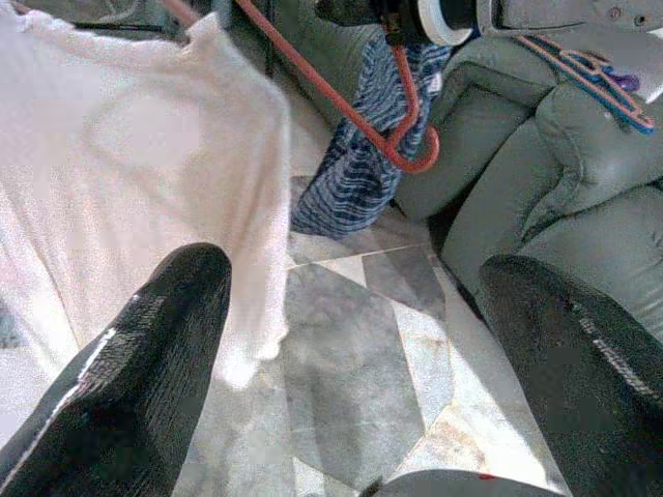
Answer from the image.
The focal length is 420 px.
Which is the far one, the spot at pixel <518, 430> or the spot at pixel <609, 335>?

The spot at pixel <518, 430>.

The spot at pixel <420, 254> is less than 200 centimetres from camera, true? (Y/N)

Y.

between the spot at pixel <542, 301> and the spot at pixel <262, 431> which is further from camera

The spot at pixel <262, 431>.

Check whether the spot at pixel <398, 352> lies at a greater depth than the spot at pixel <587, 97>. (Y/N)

Y.

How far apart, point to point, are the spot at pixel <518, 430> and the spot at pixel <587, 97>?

Approx. 76.9 centimetres.

